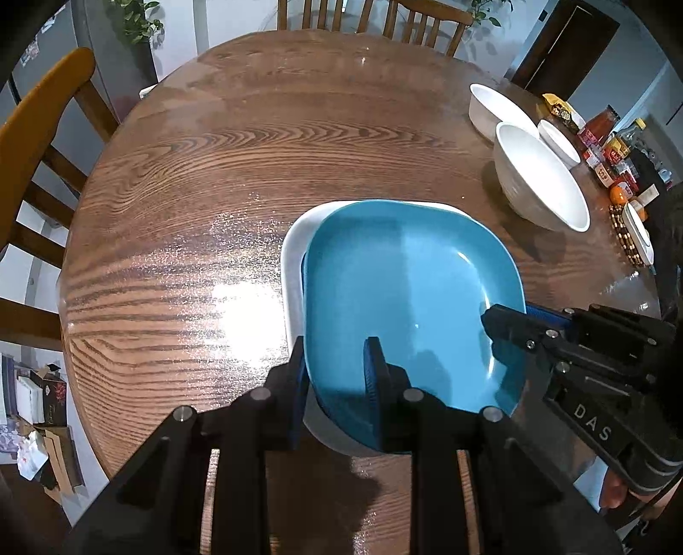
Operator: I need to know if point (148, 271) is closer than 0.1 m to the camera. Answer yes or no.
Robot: no
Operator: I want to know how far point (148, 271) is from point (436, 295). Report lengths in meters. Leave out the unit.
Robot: 0.189
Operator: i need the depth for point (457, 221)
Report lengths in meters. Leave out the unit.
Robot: 0.144
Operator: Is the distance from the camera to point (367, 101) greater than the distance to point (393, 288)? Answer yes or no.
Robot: yes
